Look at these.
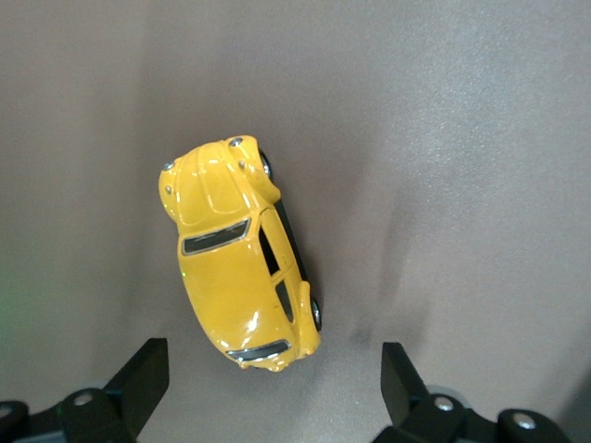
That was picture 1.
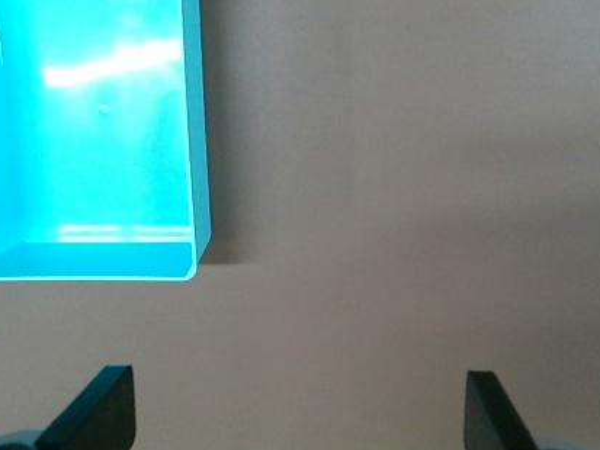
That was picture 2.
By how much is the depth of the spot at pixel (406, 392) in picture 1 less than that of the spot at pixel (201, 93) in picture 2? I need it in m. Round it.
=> 0.48 meters.
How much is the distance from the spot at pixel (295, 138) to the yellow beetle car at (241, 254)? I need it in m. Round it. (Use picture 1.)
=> 0.06 meters.
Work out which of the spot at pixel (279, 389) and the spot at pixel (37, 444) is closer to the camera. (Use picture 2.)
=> The spot at pixel (37, 444).
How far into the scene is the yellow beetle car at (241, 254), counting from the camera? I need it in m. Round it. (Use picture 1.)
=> 0.14 meters.
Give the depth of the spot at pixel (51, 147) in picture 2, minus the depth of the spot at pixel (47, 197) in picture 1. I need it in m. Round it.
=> 0.46 meters.
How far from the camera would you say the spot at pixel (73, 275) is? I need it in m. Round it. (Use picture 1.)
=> 0.19 meters.
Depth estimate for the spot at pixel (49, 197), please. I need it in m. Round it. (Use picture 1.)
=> 0.18 meters.
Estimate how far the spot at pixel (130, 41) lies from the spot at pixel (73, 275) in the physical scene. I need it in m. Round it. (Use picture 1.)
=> 0.12 meters.
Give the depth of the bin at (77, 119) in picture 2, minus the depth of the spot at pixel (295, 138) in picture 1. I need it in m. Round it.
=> 0.47 meters.
